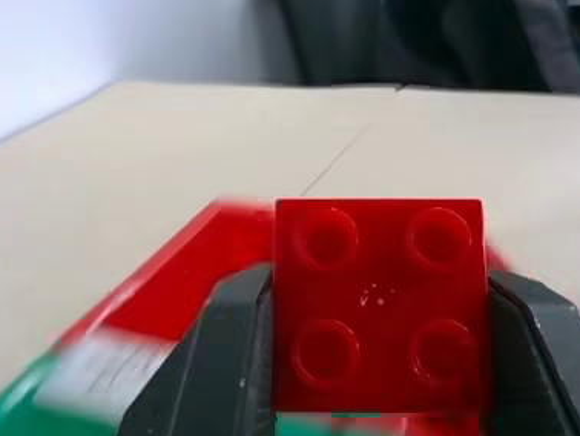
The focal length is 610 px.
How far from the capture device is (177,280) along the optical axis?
0.912 feet

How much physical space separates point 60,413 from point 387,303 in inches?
6.69

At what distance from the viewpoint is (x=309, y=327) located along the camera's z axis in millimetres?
87

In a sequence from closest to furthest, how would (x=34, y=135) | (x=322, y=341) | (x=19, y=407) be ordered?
1. (x=322, y=341)
2. (x=19, y=407)
3. (x=34, y=135)

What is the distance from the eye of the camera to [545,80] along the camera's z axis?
2.744 feet

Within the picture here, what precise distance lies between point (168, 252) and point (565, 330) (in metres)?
0.232

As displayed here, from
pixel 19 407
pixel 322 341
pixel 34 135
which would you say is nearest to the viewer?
pixel 322 341

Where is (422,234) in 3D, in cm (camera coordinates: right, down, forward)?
(2.0, 0.2, 8.8)

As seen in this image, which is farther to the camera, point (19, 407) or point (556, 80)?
point (556, 80)

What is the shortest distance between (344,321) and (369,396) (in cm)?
1.1

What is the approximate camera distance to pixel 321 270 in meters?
0.089

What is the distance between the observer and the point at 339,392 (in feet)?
0.283

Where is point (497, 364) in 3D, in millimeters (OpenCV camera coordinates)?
(29, 20, 82)

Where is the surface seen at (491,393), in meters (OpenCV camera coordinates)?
(0.028, 0.025, 0.082)

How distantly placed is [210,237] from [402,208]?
0.218 m

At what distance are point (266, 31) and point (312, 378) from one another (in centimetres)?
95.1

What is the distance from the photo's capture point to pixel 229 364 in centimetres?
6.9

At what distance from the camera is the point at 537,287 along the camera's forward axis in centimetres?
8.3

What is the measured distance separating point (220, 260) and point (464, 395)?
8.83 inches

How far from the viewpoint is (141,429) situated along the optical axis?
0.063 meters

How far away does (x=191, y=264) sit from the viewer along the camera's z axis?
0.287 m

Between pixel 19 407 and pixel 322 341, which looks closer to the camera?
pixel 322 341
